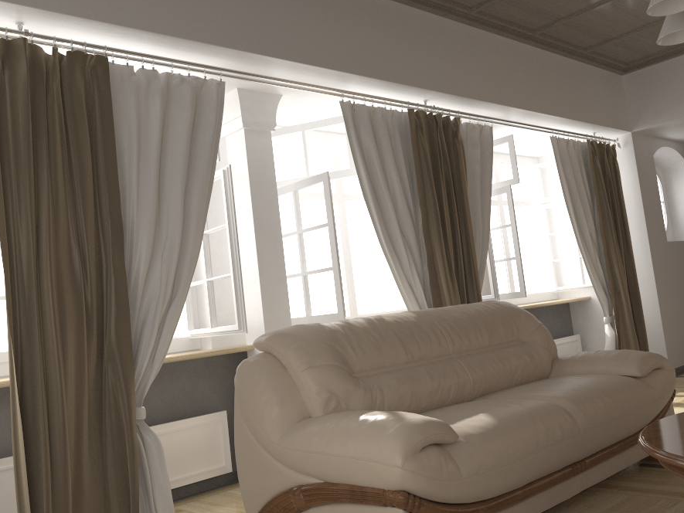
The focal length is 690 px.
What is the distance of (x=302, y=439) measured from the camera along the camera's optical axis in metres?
2.51

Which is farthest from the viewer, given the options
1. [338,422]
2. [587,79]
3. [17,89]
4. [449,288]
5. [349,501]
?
[587,79]

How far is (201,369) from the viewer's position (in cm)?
408

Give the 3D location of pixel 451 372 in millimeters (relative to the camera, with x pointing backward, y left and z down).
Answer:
(-3174, -507, 533)

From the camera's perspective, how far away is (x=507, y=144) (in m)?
6.38

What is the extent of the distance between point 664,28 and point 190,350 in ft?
9.97

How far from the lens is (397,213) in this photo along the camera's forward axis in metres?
4.38

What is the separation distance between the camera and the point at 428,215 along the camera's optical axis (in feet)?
14.6

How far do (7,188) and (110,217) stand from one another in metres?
0.42

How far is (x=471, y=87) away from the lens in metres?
4.78

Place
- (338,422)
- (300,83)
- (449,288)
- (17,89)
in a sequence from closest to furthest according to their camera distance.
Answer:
(338,422), (17,89), (300,83), (449,288)

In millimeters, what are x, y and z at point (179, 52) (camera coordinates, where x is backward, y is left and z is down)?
(-3388, 806, -1015)

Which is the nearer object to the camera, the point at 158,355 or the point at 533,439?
the point at 533,439

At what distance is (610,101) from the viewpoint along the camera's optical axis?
623 centimetres

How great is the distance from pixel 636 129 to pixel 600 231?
3.82ft

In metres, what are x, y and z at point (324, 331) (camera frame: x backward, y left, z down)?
(-2.96, 0.08, 0.32)

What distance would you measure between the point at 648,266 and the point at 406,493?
502 cm

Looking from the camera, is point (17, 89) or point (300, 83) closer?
point (17, 89)

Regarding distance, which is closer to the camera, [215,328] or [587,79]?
[215,328]

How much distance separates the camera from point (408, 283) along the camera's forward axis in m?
4.31

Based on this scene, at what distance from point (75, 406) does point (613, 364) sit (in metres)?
2.55

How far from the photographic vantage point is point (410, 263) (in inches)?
171

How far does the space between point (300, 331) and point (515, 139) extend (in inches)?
156
